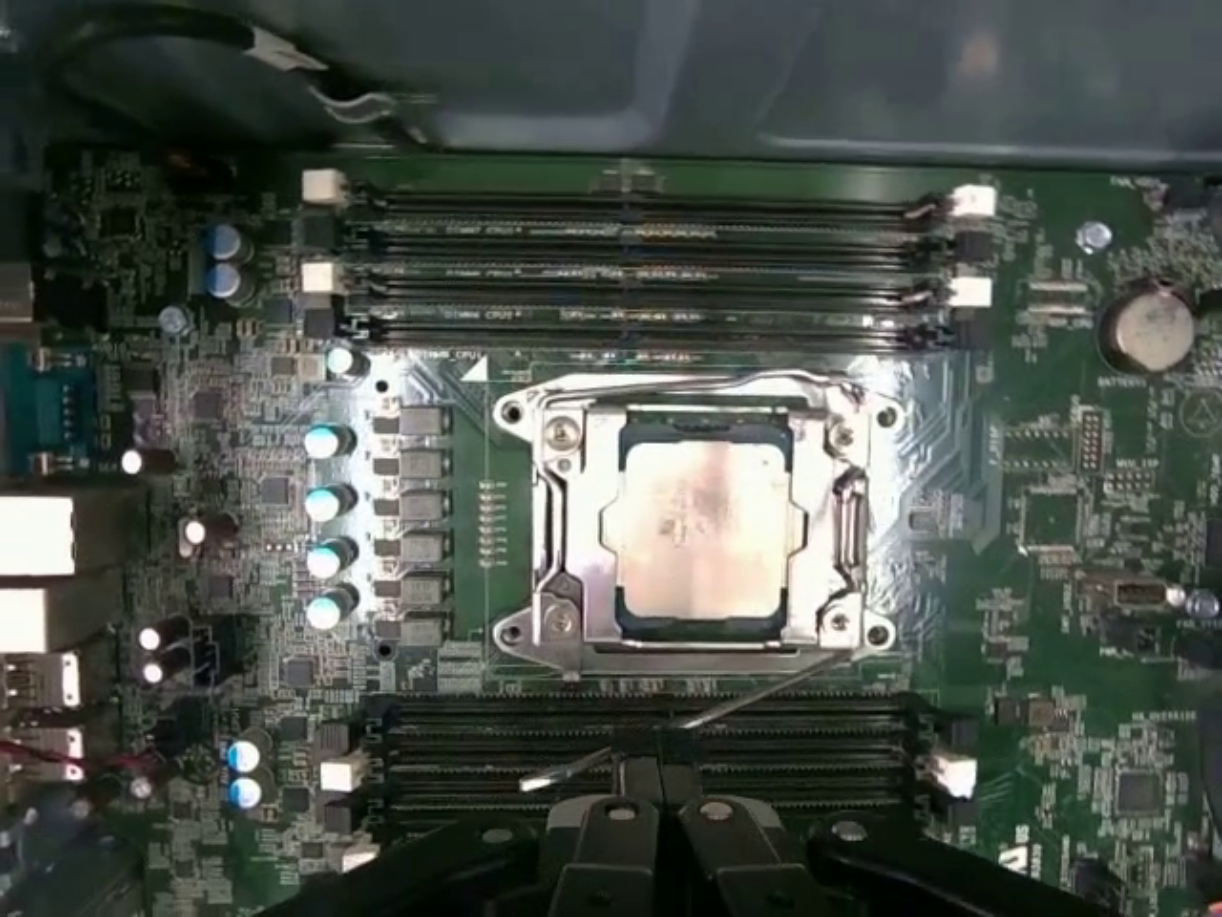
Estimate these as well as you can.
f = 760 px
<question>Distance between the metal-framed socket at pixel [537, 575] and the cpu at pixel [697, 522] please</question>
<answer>roughly 1.6 in</answer>
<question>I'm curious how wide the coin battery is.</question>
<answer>roughly 0.9 in</answer>
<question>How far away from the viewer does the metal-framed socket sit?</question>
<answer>roughly 7.4 in</answer>
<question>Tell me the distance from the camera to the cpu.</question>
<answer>roughly 7.3 in</answer>
